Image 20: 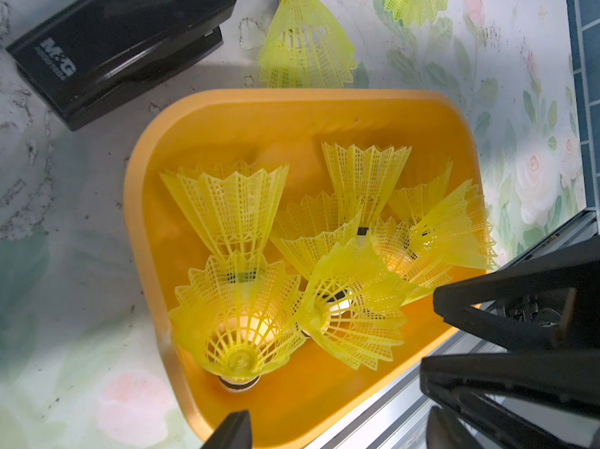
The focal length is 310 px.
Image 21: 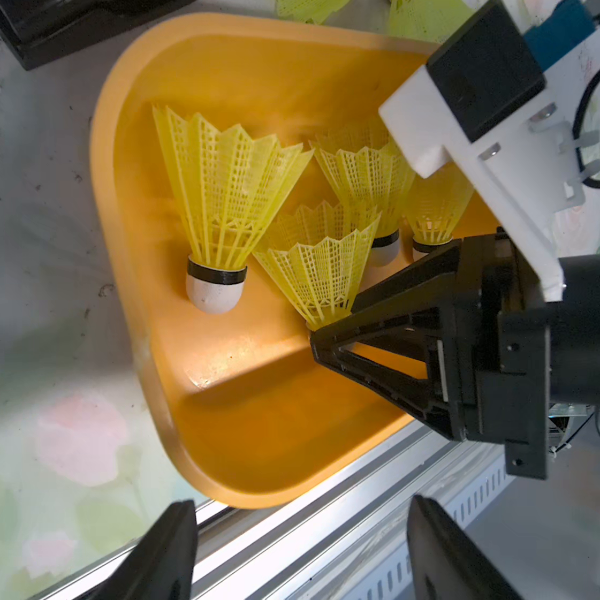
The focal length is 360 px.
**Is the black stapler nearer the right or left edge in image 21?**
left

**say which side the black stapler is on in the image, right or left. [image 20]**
left

